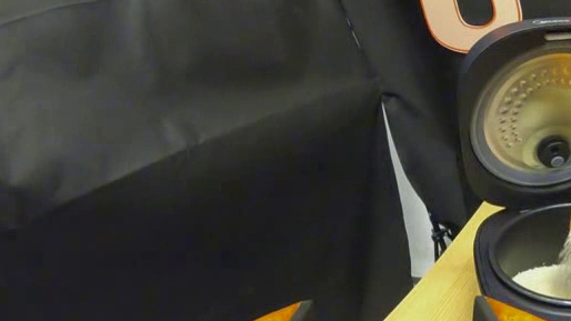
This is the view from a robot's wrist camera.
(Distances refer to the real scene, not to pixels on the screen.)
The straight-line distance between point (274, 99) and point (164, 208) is 15 in.
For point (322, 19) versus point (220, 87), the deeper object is point (322, 19).
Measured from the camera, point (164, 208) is 25 in away.
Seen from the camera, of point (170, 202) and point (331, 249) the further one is point (331, 249).
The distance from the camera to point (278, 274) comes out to 33 in.
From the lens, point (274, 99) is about 32 in away.
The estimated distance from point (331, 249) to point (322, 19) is 29 in.
